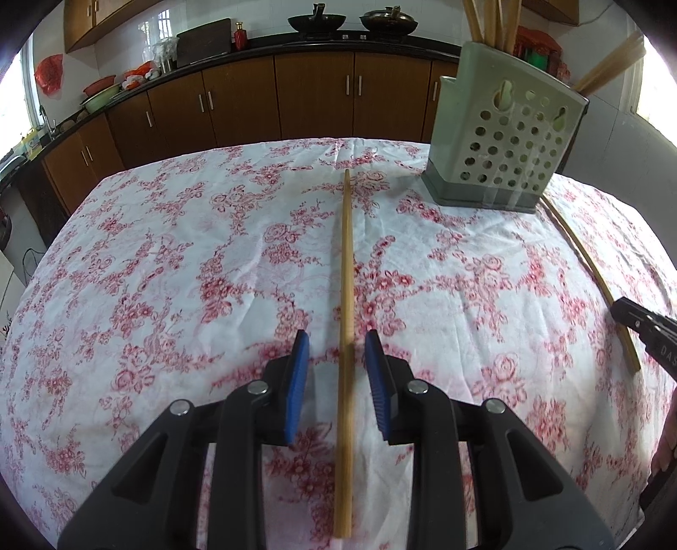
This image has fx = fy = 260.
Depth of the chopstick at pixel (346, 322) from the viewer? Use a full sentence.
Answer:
The distance from the camera to the chopstick at pixel (346, 322) is 136 millimeters.
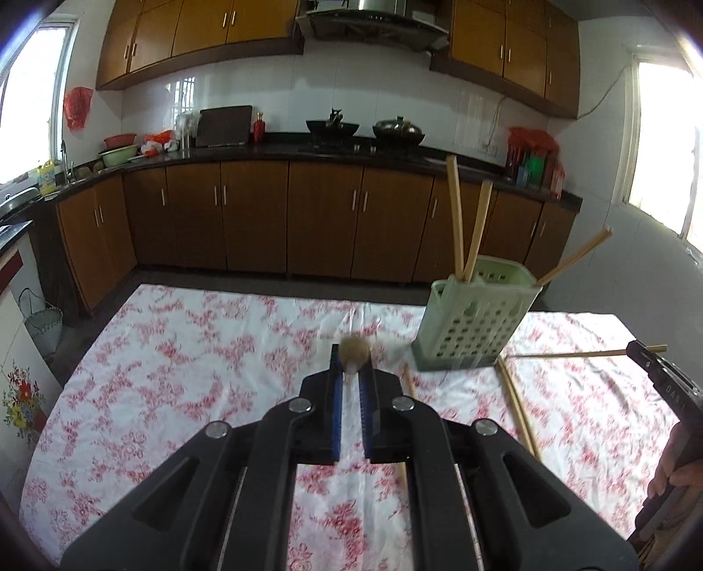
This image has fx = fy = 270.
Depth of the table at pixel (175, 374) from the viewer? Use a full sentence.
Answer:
The distance from the camera to the table at pixel (175, 374) is 273 millimeters.
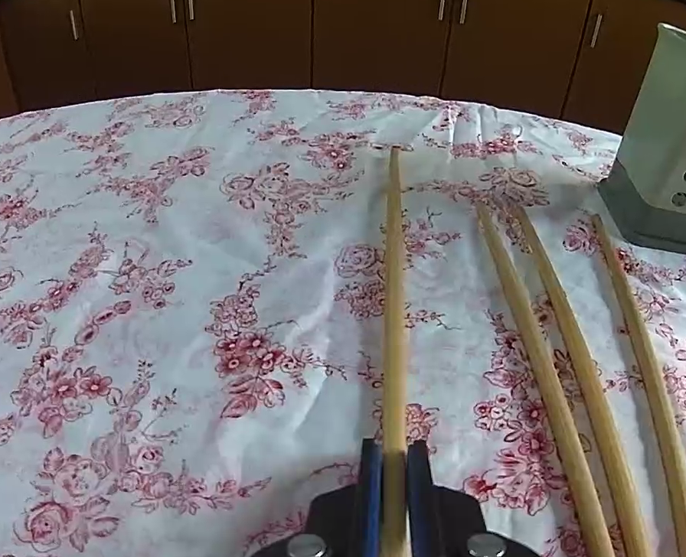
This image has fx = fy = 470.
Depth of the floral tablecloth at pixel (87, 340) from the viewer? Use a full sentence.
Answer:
The distance from the camera to the floral tablecloth at pixel (87, 340) is 155 millimeters.
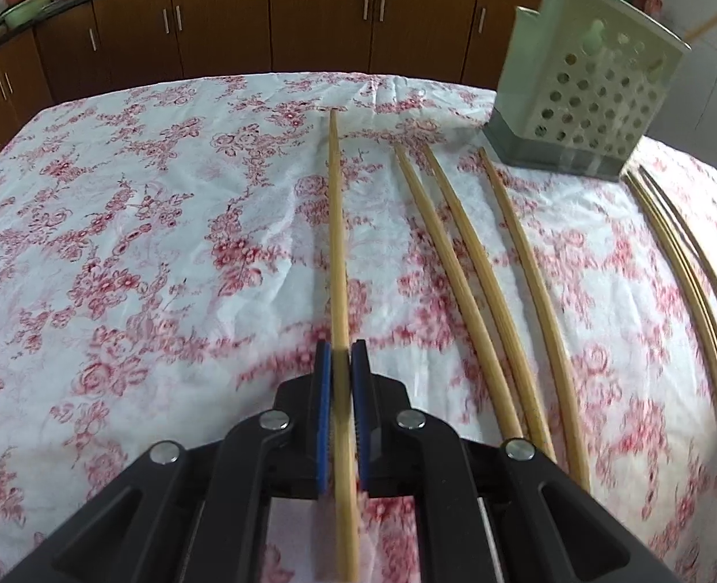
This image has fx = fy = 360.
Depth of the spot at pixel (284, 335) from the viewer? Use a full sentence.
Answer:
The distance from the camera to the spot at pixel (284, 335) is 135 millimeters.
